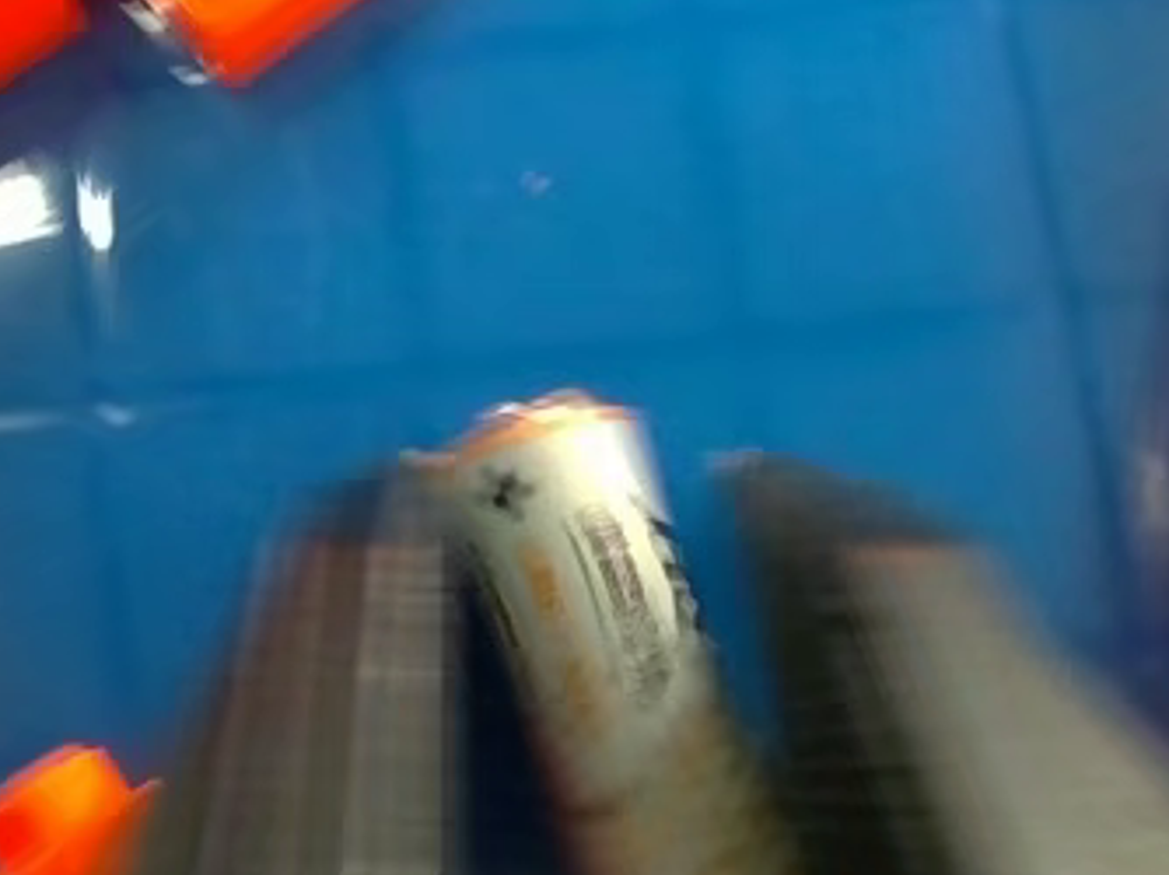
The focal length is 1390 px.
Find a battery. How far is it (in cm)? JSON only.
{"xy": [673, 834], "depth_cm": 8.8}
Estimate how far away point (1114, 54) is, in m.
0.114
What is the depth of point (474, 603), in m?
0.097
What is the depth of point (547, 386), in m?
0.110
